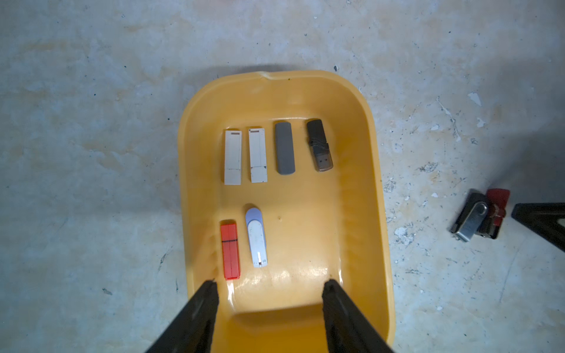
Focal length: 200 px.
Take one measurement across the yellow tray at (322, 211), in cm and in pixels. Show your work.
Actual span ≈ 16.6 cm
Edges: (182, 220), (384, 205)
Span in the image = √((384 − 182)² + (220 − 205)²) = 203 px
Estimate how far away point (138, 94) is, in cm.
22.6
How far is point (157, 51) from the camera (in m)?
0.230
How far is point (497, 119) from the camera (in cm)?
24.7
